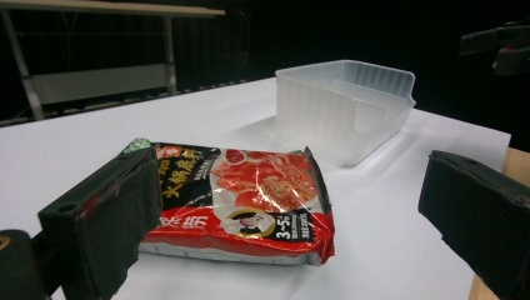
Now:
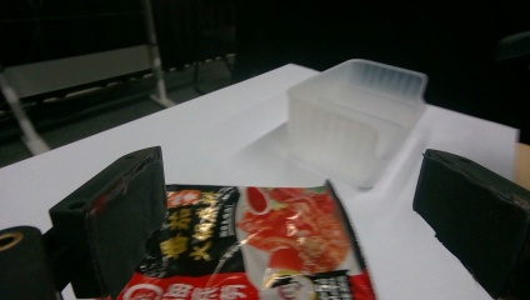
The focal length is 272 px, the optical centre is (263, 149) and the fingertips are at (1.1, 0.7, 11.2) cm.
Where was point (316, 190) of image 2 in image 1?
[294, 152]
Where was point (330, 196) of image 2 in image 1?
[307, 159]
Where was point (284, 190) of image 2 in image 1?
[262, 152]
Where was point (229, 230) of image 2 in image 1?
[203, 176]
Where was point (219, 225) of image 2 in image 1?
[195, 173]
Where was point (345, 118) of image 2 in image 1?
[326, 90]
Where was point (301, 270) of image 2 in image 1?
[265, 209]
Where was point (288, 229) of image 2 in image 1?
[258, 175]
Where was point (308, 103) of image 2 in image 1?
[293, 81]
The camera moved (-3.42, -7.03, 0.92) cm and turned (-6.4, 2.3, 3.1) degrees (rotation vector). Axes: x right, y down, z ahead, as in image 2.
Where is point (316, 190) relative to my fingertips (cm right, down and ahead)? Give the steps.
Same point in image 1: (294, 152)
Lens distortion: small
With the camera's turn undone = (294, 152) rotated by (6.4, -2.3, -3.1) degrees = (282, 120)
Parallax in y = 120 - 190 = -70 px
Pixels from centre = 120 - 149 = -29 px
Depth = (focal length * move down - pixels from centre * move ahead) / parallax = (272 * (-7.03) - (-29) * 0.92) / (-70) = (-1912.16 - (-26.68)) / (-70) = -1885.48 / (-70) = 26.9 cm
Right of the camera = (x - centre x) * depth / focal length = (316 - 263) * 26.9 / 272 = 5.2 cm
Down from the camera = (y - centre y) * depth / focal length = (190 - 149) * 26.9 / 272 = 4.1 cm
Offset = (right, down, depth) - fingertips = (5.2, 4.1, 26.9) - (1.1, 0.7, 11.2) = (4.1, 3.4, 15.7) cm
Would the fingertips close on that exact spot? no
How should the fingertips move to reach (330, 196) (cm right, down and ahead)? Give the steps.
Same point in image 1: (307, 159)
Lens distortion: small
With the camera's turn undone = (307, 159) rotated by (6.4, -2.3, -3.1) degrees = (296, 127)
Parallax in y = 127 - 196 = -69 px
Pixels from centre = 127 - 149 = -22 px
Depth = (focal length * move down - pixels from centre * move ahead) / parallax = (272 * (-7.03) - (-22) * 0.92) / (-69) = (-1912.16 - (-20.24)) / (-69) = -1891.92 / (-69) = 27.4 cm
Right of the camera = (x - centre x) * depth / focal length = (330 - 263) * 27.4 / 272 = 6.7 cm
Down from the camera = (y - centre y) * depth / focal length = (196 - 149) * 27.4 / 272 = 4.7 cm
Offset = (right, down, depth) - fingertips = (6.7, 4.7, 27.4) - (1.1, 0.7, 11.2) = (5.6, 4.0, 16.2) cm
Would the fingertips close on that exact spot? no
